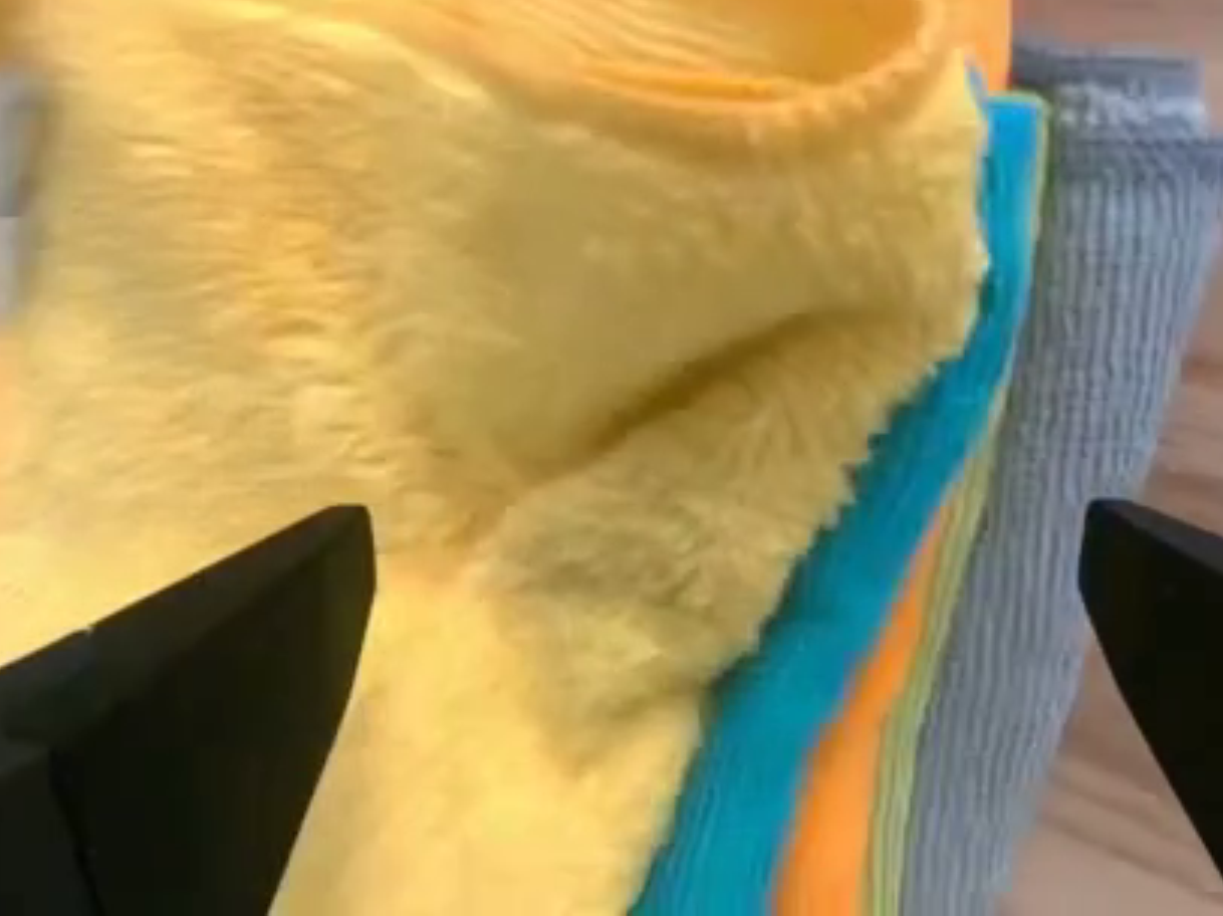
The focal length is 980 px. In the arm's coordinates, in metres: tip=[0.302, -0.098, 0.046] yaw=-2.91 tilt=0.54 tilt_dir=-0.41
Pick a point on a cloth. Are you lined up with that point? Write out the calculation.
Cloth: at (784, 688)
Going straight down, the gripper lands at: (802, 507)
Offset right in the picture ≈ -0.004 m
Offset up in the picture ≈ -0.028 m
Picture right, in the arm's axes = (cos(yaw), sin(yaw)) = (cos(-2.91), sin(-2.91)) = (-0.973, -0.230)
Picture up, in the arm's axes = (-sin(yaw), cos(yaw)) = (0.230, -0.973)
Move = offset right × picture right + offset up × picture up = -0.004 × (-0.973, -0.230) + (-0.028) × (0.230, -0.973) = (-0.003, 0.028) m
Target = tip + move = (0.302, -0.098) + (-0.003, 0.028) = (0.299, -0.070) m
Length of the move = √((-0.003)² + 0.028²) = 0.028 m
Lined up (within 0.02 m)? 0.028 ≥ 0.02, so no
